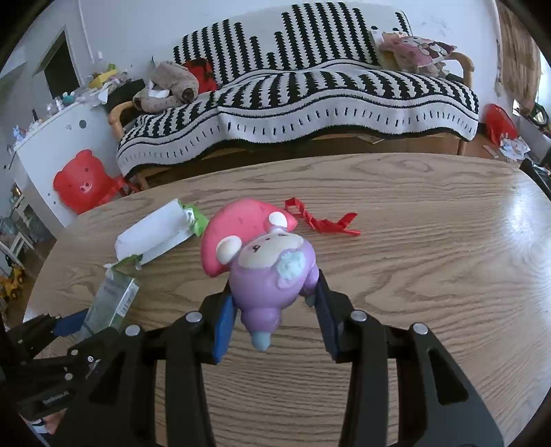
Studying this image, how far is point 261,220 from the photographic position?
0.383 ft

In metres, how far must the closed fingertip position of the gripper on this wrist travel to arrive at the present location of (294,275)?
0.037

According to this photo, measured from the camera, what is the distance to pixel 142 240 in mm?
184

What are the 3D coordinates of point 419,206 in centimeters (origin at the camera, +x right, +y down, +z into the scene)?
(15.3, -2.1, 18.8)

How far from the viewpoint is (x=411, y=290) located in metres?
0.136

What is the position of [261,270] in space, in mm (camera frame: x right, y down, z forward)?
(-7, 20, 94)

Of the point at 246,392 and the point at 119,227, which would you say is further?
the point at 119,227

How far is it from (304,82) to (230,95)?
0.873 feet

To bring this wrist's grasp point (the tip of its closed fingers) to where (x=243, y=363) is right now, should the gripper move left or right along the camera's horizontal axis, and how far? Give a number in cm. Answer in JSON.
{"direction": "left", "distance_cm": 2.5}

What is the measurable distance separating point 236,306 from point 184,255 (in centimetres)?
13.5

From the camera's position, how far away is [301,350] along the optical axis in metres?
0.128

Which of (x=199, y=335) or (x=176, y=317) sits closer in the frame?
(x=199, y=335)

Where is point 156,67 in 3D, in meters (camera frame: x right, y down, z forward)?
(-0.681, -0.896, 0.795)

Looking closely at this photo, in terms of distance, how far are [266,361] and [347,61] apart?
123.0cm

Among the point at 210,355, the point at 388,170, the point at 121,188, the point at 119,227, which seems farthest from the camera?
the point at 121,188

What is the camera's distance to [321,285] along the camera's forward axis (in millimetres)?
102

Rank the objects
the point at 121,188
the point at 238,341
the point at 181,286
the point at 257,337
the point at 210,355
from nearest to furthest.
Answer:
the point at 210,355, the point at 257,337, the point at 238,341, the point at 181,286, the point at 121,188

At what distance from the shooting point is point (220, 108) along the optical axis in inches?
24.73

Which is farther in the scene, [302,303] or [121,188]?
[121,188]

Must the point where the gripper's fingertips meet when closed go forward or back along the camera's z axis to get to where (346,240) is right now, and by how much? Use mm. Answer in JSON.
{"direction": "forward", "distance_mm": 54}

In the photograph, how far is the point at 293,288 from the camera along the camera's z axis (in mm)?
95

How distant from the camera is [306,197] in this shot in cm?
23.2

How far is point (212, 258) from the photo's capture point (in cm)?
10.7

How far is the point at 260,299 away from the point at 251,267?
0.049 feet

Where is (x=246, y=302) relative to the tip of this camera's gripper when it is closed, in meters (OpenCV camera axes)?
(-0.015, -0.002, -0.038)

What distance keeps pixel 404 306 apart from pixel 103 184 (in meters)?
1.334

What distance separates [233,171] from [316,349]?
0.856 feet
